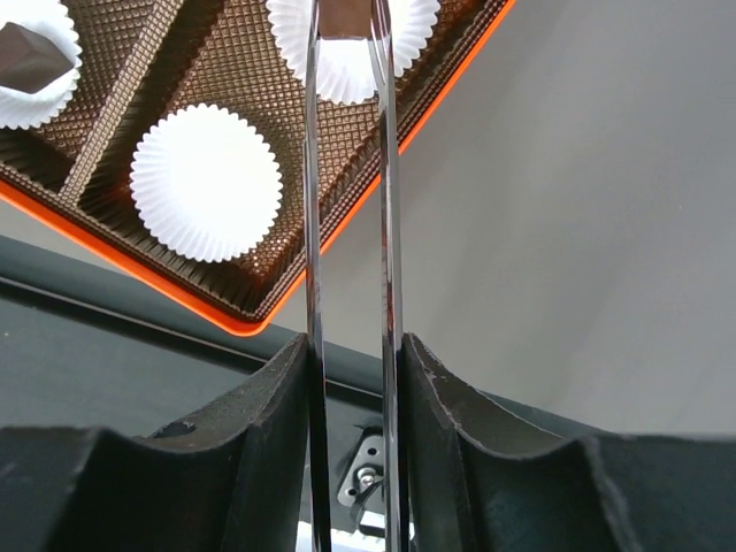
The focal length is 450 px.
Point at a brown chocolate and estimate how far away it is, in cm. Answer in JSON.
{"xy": [31, 62], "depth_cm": 19.8}
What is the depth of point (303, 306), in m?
0.280
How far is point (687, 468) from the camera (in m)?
0.032
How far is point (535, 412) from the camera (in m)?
0.318
